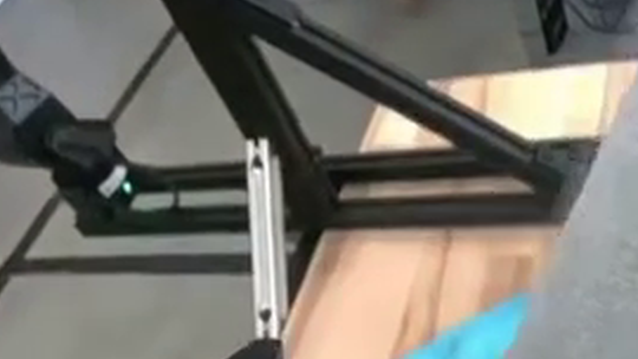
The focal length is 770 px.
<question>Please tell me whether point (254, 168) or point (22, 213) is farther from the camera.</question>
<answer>Point (22, 213).</answer>
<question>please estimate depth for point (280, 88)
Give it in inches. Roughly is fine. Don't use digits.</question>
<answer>Twenty-three inches.</answer>
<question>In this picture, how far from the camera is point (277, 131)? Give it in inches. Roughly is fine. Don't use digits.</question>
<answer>Twenty-three inches.</answer>
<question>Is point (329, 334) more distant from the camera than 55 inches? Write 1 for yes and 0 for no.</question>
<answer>0</answer>
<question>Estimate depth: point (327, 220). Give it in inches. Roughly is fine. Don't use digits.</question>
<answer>Twenty-five inches.</answer>
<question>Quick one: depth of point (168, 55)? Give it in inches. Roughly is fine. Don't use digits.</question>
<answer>One hundred sixteen inches.</answer>
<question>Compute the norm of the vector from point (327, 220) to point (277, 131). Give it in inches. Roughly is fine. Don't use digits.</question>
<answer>Four inches.</answer>
